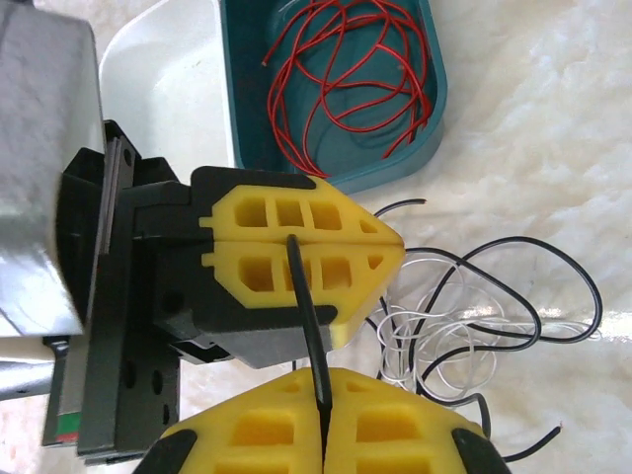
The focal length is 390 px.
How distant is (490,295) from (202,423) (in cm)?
24.9

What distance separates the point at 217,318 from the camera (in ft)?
0.325

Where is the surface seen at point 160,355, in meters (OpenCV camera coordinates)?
(-0.045, 0.033, 0.111)

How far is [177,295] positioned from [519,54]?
1.000ft

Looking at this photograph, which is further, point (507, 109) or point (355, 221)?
point (507, 109)

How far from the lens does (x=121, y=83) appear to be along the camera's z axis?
42.3cm

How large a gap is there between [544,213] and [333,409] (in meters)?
0.252

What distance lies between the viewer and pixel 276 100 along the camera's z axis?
349 millimetres

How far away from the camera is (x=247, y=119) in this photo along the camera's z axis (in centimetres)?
32.5

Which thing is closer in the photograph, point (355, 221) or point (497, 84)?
point (355, 221)

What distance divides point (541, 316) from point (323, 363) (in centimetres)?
23.2

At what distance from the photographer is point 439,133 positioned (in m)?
0.274

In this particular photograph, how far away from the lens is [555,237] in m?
0.259

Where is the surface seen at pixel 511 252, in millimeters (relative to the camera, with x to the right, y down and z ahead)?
(136, 8, 270)

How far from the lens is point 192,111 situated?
42.7 centimetres

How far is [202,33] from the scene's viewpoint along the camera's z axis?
0.411 m

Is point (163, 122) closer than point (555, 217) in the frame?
No
